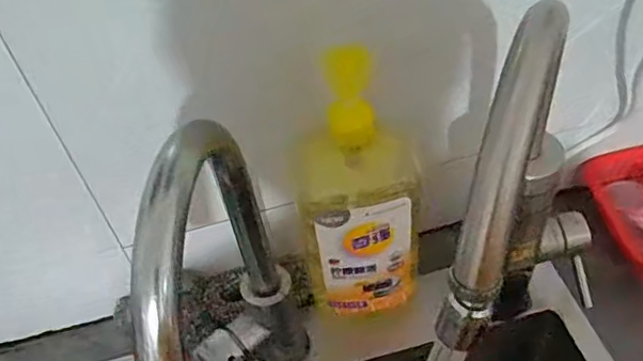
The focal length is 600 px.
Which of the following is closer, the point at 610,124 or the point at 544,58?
the point at 544,58

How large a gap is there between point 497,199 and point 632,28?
0.345m

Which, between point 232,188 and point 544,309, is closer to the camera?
point 232,188

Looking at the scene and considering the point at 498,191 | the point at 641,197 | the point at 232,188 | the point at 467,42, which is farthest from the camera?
the point at 641,197

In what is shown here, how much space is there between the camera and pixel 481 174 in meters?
0.263

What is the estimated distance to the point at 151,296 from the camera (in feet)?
0.860

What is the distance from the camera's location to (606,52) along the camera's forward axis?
541 mm

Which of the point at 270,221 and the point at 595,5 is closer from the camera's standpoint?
the point at 595,5

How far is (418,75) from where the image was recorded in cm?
47.8

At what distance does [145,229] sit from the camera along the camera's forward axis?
267mm

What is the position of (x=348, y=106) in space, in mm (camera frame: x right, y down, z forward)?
(20, -56, 447)

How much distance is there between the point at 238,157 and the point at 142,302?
0.463 feet

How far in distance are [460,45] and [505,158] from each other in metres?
0.235

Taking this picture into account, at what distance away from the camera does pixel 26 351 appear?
607 millimetres

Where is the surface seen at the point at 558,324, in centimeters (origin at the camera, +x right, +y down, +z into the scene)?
(22.8, 13.9, 57.7)

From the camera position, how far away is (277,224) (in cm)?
59.4

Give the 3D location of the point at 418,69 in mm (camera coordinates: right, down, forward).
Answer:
(77, -89, 478)

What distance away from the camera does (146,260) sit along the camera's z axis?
264 millimetres

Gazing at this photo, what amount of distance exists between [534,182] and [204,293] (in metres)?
0.319

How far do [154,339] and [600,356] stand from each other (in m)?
0.443

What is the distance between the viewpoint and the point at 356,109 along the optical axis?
0.448 metres

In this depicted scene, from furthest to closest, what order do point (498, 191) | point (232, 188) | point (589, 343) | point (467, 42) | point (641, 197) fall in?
point (641, 197), point (589, 343), point (467, 42), point (232, 188), point (498, 191)
